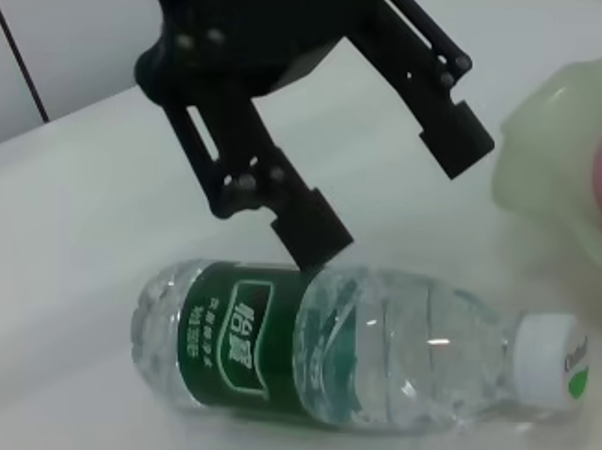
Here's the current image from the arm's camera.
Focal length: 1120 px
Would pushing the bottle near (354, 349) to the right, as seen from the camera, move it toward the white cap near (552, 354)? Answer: Yes
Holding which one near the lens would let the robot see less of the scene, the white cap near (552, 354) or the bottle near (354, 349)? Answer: The bottle
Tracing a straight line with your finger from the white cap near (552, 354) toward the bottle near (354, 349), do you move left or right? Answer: Left
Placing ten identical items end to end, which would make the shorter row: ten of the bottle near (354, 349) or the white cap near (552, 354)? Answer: The white cap
